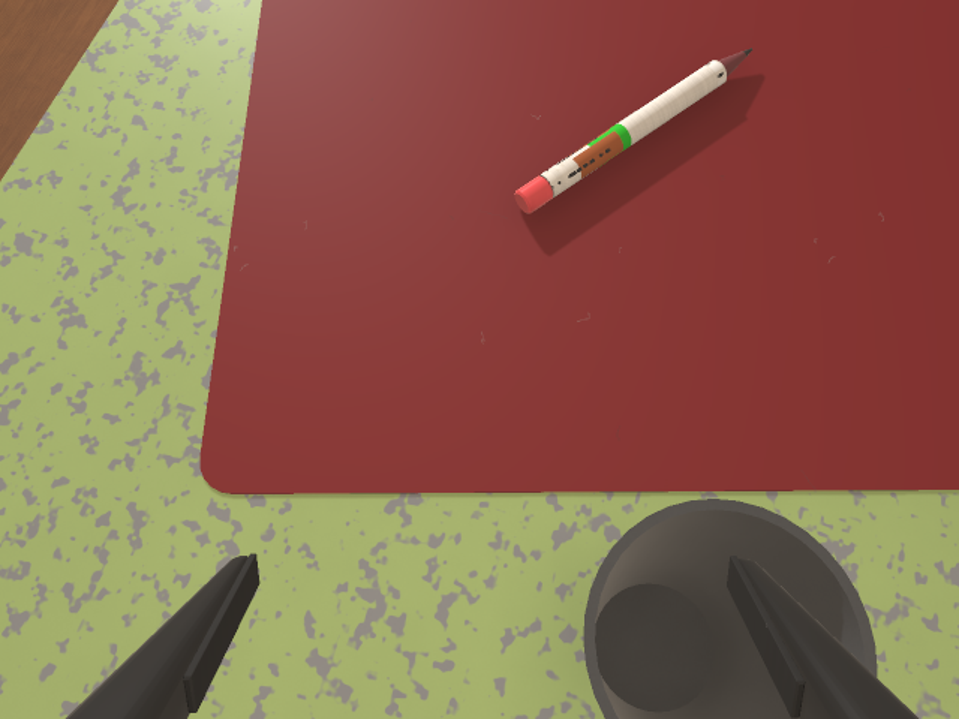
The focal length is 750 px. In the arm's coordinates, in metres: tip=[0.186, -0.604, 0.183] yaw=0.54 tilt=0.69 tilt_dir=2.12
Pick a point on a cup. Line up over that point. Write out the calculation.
Cup: at (693, 619)
Spot straight below the gripper: (496, 618)
Offset right in the image ≈ 0.076 m
Offset up in the image ≈ 0.000 m
Image right, in the arm's axes = (cos(yaw), sin(yaw)) = (cos(0.54), sin(0.54)) = (0.858, 0.514)
Image up, in the arm's axes = (-sin(yaw), cos(yaw)) = (-0.514, 0.858)
Move = offset right × image right + offset up × image up = 0.076 × (0.858, 0.514) + 0.000 × (-0.514, 0.858) = (0.065, 0.039) m
New position = tip + move = (0.186, -0.604) + (0.065, 0.039) = (0.251, -0.565) m
Distance to move = √(0.065² + 0.039²) = 0.076 m
Lined up already (within 0.02 m)? 0.076 ≥ 0.02, so no
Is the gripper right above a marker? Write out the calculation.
Marker: at (625, 134)
Spot straight below the gripper: (496, 618)
Offset right in the image ≈ 0.063 m
Offset up in the image ≈ 0.221 m
Image right, in the arm's axes = (cos(yaw), sin(yaw)) = (cos(0.54), sin(0.54)) = (0.858, 0.514)
Image up, in the arm's axes = (-sin(yaw), cos(yaw)) = (-0.514, 0.858)
Move = offset right × image right + offset up × image up = 0.063 × (0.858, 0.514) + 0.221 × (-0.514, 0.858) = (-0.060, 0.222) m
New position = tip + move = (0.186, -0.604) + (-0.060, 0.222) = (0.126, -0.382) m
Distance to move = √((-0.060)² + 0.222²) = 0.230 m
Lined up (within 0.02 m)? 0.230 ≥ 0.02, so no
